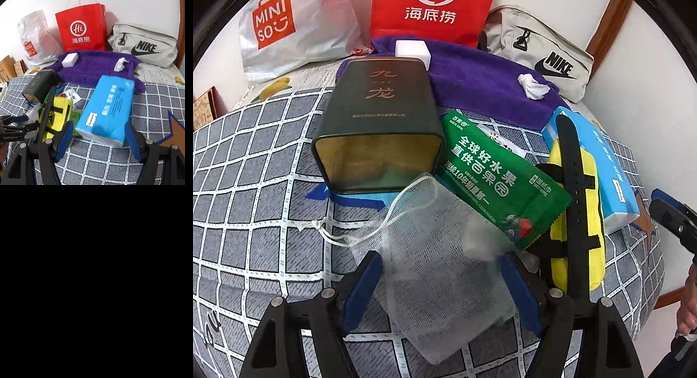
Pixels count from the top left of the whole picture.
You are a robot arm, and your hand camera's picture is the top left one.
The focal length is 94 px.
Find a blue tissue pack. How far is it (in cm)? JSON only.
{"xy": [109, 107], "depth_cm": 17.3}
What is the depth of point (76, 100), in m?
0.27
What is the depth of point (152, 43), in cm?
31.1
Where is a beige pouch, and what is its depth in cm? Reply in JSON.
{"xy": [143, 45], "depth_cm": 32.6}
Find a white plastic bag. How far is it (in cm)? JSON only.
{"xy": [36, 38], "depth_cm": 31.8}
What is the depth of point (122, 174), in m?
0.13
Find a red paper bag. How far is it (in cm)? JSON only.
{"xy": [81, 28], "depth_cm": 34.6}
